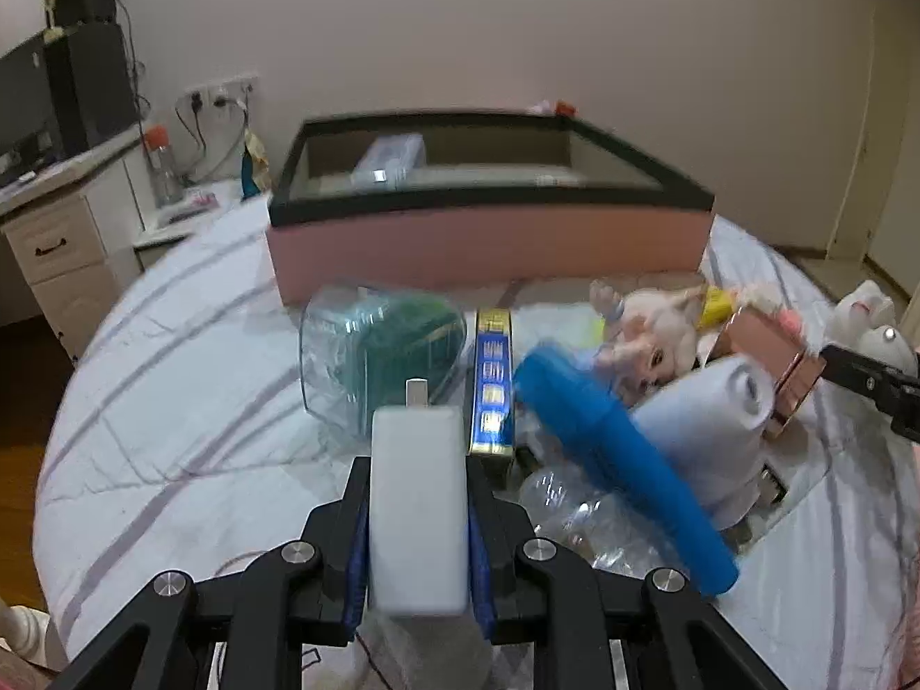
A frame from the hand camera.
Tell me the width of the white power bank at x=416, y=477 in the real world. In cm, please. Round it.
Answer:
Roughly 2 cm.
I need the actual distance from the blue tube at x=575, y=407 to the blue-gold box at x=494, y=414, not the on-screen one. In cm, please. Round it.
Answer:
It comes to 3 cm.
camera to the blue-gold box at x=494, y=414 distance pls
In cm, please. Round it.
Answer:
14 cm, roughly.
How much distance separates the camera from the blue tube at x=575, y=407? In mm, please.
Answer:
About 118 mm.
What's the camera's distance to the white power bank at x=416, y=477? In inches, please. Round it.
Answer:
Somewhere near 4 in.
